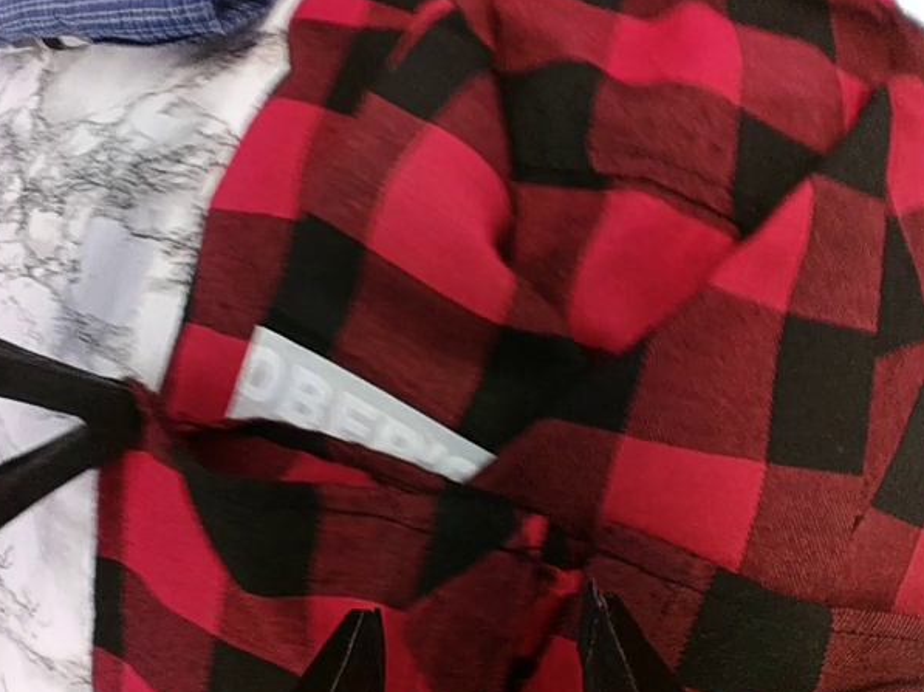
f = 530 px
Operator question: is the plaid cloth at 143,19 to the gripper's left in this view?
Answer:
Yes.
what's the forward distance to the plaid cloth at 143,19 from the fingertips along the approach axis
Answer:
13.6 centimeters.
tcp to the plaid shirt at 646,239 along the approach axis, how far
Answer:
6.2 centimeters.
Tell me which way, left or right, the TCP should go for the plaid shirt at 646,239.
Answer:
Right.
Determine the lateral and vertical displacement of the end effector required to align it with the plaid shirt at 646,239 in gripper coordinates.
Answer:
4.4 centimeters right and 6.1 centimeters up.
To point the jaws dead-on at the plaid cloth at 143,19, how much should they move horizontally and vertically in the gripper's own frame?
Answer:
12.6 centimeters left and 14.2 centimeters up.
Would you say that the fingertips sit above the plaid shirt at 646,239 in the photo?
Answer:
No.
